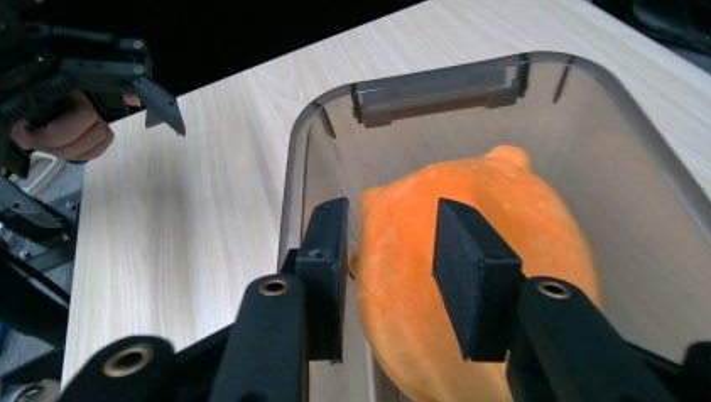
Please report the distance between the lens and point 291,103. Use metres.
0.41 metres
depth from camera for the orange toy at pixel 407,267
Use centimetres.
17 centimetres
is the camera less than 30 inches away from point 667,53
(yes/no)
yes
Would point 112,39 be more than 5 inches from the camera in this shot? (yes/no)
yes
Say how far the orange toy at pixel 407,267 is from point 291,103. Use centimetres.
29 centimetres
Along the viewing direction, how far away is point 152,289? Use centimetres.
31 centimetres
